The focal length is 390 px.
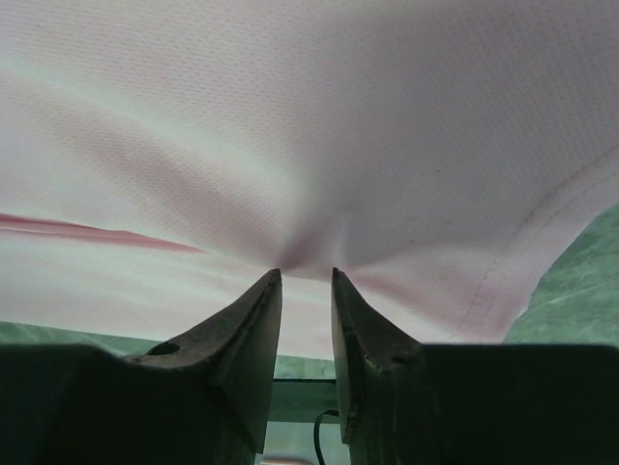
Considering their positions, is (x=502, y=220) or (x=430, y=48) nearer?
(x=430, y=48)

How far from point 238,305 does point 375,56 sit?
0.073m

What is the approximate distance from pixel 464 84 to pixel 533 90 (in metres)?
0.018

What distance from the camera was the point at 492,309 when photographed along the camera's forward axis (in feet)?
0.586

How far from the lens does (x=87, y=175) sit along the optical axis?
0.455 feet

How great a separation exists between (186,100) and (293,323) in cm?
13.8

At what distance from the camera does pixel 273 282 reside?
12.9 cm

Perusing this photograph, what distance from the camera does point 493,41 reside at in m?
0.088

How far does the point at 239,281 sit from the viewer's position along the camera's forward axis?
0.185 metres

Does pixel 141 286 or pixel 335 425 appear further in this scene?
pixel 335 425

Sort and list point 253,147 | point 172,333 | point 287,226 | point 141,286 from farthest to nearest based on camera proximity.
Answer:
1. point 172,333
2. point 141,286
3. point 287,226
4. point 253,147

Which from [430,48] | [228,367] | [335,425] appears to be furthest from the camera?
[335,425]

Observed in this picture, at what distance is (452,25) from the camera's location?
86 mm

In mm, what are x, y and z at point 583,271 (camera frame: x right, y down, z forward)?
(114, 16, 156)

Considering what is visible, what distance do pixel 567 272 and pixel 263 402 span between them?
13.4 cm

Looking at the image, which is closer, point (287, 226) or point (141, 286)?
point (287, 226)

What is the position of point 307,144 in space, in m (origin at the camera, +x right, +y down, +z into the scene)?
(-0.001, -0.027, 0.117)

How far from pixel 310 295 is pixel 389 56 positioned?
123mm

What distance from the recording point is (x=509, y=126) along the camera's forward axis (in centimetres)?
10.6

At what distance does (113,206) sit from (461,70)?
128 millimetres

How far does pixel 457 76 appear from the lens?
0.096 m

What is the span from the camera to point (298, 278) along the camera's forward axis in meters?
0.177

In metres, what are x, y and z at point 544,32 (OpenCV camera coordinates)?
(0.054, -0.046, 0.086)
